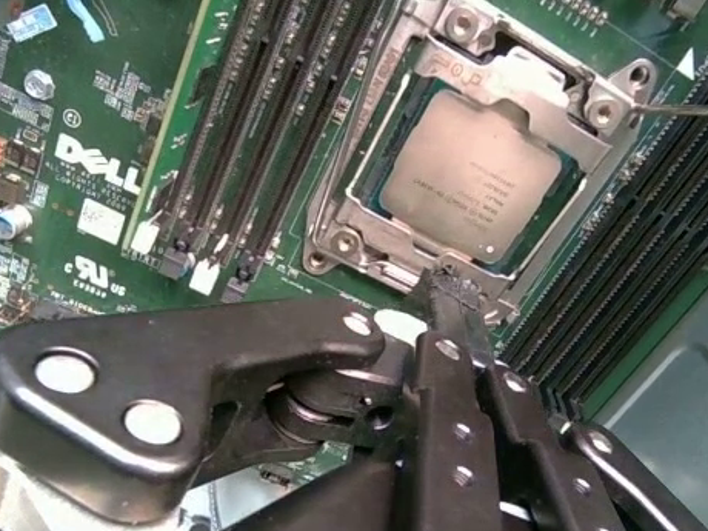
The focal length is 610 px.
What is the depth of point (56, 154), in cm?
18.2
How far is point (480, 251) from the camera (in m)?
0.188
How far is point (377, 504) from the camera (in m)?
0.080
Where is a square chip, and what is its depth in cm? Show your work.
Location: (468, 182)
Endpoints: (406, 139), (531, 216)
Size in pixels = √((531 − 406)² + (216 − 139)²) = 147 px
True size ≈ 4.3 cm
Depth = focal length × true size / size in pixels = 610 × 4.3 / 147 = 17.8 cm
